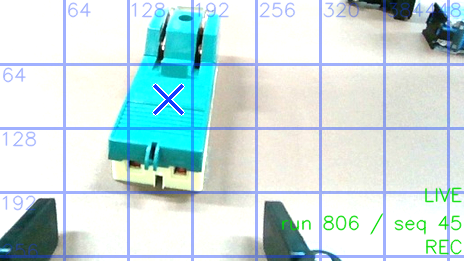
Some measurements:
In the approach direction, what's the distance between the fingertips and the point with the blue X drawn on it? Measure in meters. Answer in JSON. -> {"result_m": 0.019}
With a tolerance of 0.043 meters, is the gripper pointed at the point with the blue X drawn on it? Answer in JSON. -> {"result": false}
